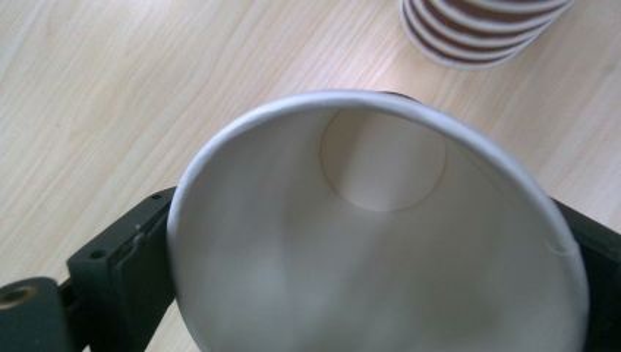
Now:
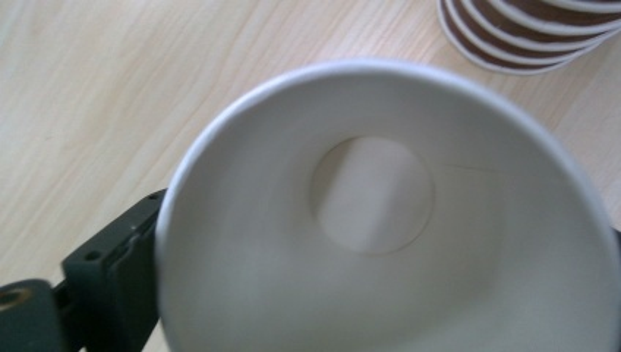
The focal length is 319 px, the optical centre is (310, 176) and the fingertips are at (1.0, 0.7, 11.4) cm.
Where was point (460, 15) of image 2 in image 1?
[416, 18]
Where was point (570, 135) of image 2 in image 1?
[512, 120]
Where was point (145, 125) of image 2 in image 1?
[147, 113]
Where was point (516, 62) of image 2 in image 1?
[464, 57]
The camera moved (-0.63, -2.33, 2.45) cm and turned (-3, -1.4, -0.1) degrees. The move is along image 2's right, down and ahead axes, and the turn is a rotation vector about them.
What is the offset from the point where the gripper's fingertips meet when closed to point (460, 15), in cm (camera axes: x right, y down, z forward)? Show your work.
Match in image 1: (416, 18)
Lens distortion: small
With the camera's turn undone = (416, 18) rotated by (3, 1.4, 0.1) degrees = (428, -5)
Disparity in x = 428 - 460 = -32 px
Pixels from centre = 428 - 310 = 118 px
Depth = (focal length × move right - pixels from centre × move ahead) / disparity = (319 × (-0.63) - 118 × 2.45) / (-32) = (-200.97 - 289.1) / (-32) = -490.07 / (-32) = 15.3 cm
Right of the camera = (x - centre x) × depth / focal length = (460 - 310) × 15.3 / 319 = 7.2 cm
Down from the camera = (y - centre y) × depth / focal length = (15 - 176) × 15.3 / 319 = -7.7 cm
Offset = (right, down, depth) - fingertips = (7.2, -7.7, 15.3) - (1.0, 0.7, 11.4) = (6.2, -8.4, 3.9) cm
Would the fingertips close on that exact spot? no
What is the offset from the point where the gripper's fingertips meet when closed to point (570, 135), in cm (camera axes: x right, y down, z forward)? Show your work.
Match in image 1: (512, 120)
Lens distortion: small
With the camera's turn undone = (512, 120) rotated by (3, 1.4, 0.1) degrees = (525, 102)
Disparity in x = 525 - 570 = -45 px
Pixels from centre = 525 - 310 = 215 px
Depth = (focal length × move right - pixels from centre × move ahead) / disparity = (319 × (-0.63) - 215 × 2.45) / (-45) = (-200.97 - 526.75) / (-45) = -727.72 / (-45) = 16.2 cm
Right of the camera = (x - centre x) × depth / focal length = (570 - 310) × 16.2 / 319 = 13.2 cm
Down from the camera = (y - centre y) × depth / focal length = (135 - 176) × 16.2 / 319 = -2.1 cm
Offset = (right, down, depth) - fingertips = (13.2, -2.1, 16.2) - (1.0, 0.7, 11.4) = (12.2, -2.8, 4.8) cm
Would the fingertips close on that exact spot? no
